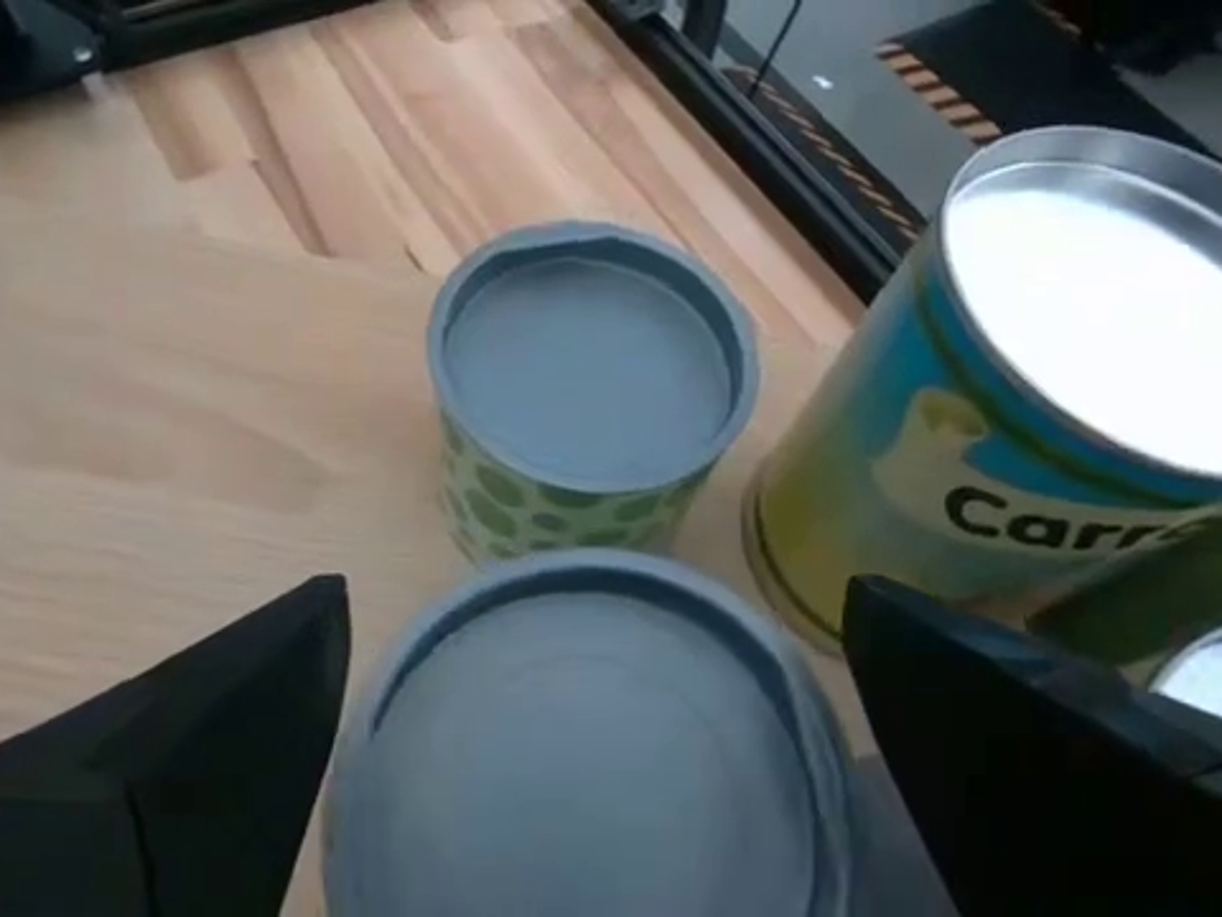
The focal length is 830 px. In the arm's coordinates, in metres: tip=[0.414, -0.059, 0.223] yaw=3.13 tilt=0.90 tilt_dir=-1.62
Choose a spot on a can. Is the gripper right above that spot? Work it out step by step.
Can: pixel (1083, 390)
Going straight down, the gripper lands at: (609, 603)
Error right in the picture ~ 0.069 m
Error up in the picture ~ 0.030 m
Picture right, in the arm's axes = (cos(yaw), sin(yaw)) = (cos(3.13), sin(3.13)) = (-1.000, 0.012)
Picture up, in the arm's axes = (-sin(yaw), cos(yaw)) = (-0.012, -1.000)
Move = error right * picture right + error up * picture up = 0.069 * (-1.000, 0.012) + 0.030 * (-0.012, -1.000) = (-0.069, -0.029) m
New position = tip + move = (0.414, -0.059) + (-0.069, -0.029) = (0.345, -0.088) m
Distance to move = sqrt((-0.069)**2 + (-0.029)**2) = 0.075 m
Lined up (within 0.02 m)? 0.075 >= 0.02, so no
